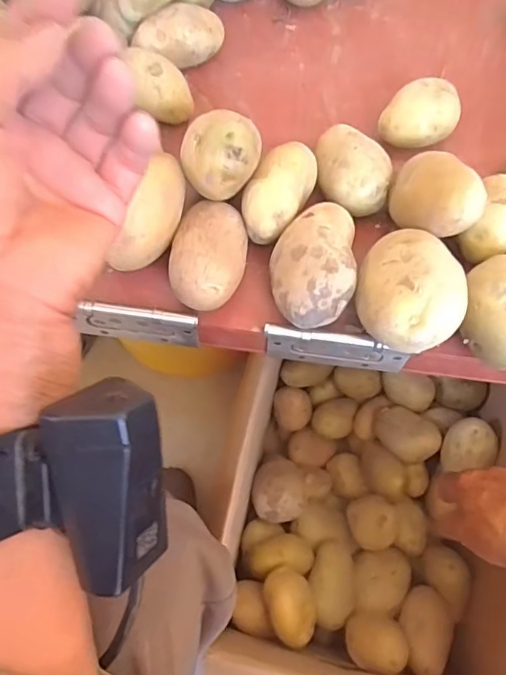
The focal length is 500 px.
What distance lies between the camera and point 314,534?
0.56 meters

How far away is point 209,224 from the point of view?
33.1 centimetres

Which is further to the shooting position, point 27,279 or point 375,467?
point 375,467

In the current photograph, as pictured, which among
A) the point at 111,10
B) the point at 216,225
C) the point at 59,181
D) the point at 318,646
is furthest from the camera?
the point at 318,646

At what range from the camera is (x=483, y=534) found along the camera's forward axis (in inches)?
13.55

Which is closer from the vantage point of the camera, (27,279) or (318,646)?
(27,279)

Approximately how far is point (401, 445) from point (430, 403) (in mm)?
73

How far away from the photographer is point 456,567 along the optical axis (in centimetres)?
53.0

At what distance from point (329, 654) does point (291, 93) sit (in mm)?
542

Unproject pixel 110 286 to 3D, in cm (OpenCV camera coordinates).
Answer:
(-10.4, -3.7, 36.4)

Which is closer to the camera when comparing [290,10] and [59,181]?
[59,181]

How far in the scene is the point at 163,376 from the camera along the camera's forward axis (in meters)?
0.79

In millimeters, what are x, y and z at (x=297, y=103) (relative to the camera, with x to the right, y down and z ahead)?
(38, -200, 428)

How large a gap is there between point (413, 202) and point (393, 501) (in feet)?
1.18

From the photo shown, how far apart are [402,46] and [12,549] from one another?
496mm

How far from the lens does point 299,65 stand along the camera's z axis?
44.7 centimetres

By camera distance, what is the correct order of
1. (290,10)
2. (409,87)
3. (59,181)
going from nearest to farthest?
(59,181)
(409,87)
(290,10)

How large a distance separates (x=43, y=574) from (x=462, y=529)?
1.017 feet

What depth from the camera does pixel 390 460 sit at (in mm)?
577

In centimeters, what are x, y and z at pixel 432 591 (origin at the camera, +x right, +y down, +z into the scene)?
(18.6, 26.3, 51.6)

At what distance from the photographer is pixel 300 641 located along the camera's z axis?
0.46 m

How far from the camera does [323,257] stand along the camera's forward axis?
30.8cm

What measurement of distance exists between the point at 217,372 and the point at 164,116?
0.47 metres
